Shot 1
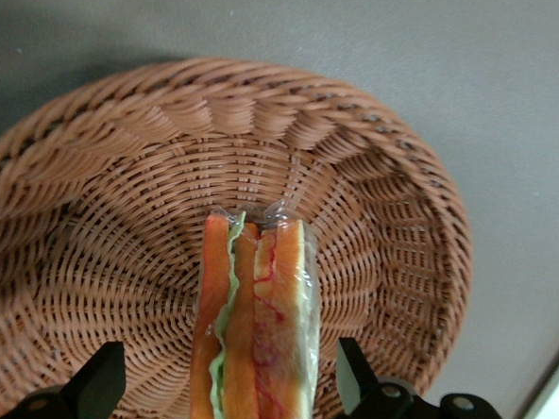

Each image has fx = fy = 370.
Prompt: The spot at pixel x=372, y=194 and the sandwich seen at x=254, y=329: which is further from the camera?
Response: the spot at pixel x=372, y=194

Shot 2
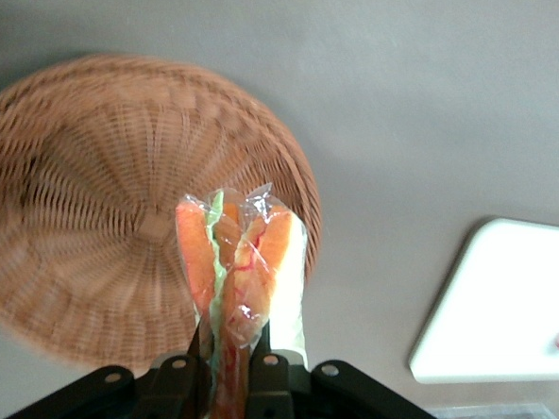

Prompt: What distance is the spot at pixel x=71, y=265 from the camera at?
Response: around 32.9 cm

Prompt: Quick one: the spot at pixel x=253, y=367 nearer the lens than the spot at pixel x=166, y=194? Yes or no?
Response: yes

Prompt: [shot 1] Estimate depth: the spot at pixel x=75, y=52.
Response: around 17.6 cm

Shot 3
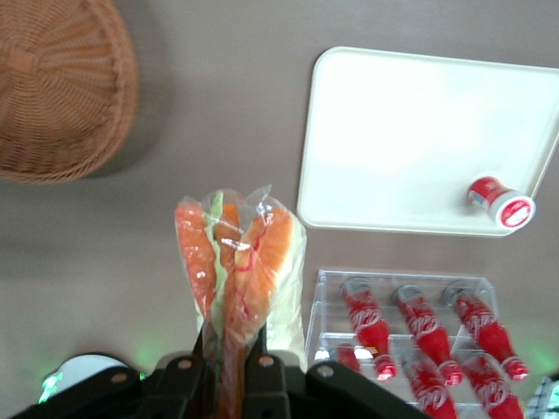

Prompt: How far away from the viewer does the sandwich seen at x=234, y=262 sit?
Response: around 13.7 cm

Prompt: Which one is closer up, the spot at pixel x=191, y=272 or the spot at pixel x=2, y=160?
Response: the spot at pixel x=191, y=272

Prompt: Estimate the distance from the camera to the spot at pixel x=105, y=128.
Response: around 48.7 cm

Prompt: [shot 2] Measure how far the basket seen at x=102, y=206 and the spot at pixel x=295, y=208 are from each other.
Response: around 16.7 cm

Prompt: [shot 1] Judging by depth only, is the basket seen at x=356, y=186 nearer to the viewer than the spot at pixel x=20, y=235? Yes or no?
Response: no

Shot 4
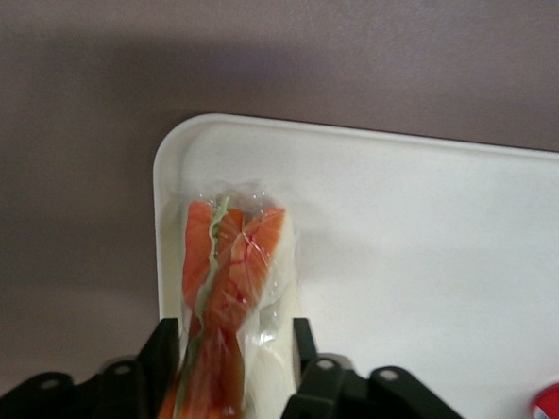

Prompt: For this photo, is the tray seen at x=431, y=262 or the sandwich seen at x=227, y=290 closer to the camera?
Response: the sandwich

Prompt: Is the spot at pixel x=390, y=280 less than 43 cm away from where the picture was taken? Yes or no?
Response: yes

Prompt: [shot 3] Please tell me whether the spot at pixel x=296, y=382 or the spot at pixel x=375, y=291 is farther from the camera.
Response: the spot at pixel x=375, y=291

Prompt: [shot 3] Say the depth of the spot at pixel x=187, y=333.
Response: around 68.5 cm

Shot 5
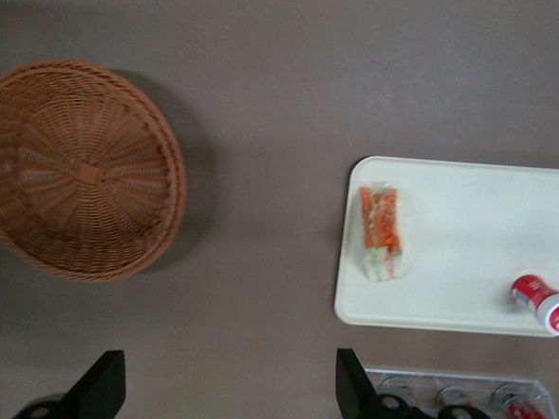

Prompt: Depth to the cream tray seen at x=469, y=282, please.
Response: around 55.5 cm

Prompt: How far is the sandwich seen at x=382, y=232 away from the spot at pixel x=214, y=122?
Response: around 26.7 cm

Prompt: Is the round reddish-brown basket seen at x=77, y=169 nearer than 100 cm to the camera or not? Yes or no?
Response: yes

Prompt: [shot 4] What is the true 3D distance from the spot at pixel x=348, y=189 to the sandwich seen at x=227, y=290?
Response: around 8.6 cm

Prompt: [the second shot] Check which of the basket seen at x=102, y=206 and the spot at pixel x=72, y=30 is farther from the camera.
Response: the basket seen at x=102, y=206

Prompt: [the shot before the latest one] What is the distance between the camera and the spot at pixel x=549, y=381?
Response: around 25.9 cm

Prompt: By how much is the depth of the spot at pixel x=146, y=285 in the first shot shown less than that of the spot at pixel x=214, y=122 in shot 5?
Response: 28.4 cm

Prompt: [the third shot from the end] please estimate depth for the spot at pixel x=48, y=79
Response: around 46.6 cm

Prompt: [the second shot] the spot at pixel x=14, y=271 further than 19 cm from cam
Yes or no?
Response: yes

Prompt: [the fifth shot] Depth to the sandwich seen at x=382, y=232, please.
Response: around 45.0 cm

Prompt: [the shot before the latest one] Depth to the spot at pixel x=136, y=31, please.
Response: around 17.0 cm

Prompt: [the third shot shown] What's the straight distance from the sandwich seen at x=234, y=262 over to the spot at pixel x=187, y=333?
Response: around 60.8 cm

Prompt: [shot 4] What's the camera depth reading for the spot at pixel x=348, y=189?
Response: around 19.8 cm

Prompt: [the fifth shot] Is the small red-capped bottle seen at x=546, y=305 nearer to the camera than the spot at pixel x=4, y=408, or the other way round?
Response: the small red-capped bottle seen at x=546, y=305

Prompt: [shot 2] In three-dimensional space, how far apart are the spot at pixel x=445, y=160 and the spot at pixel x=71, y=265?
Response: around 38.1 cm

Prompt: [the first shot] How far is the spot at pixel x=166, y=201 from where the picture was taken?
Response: around 20.3 cm

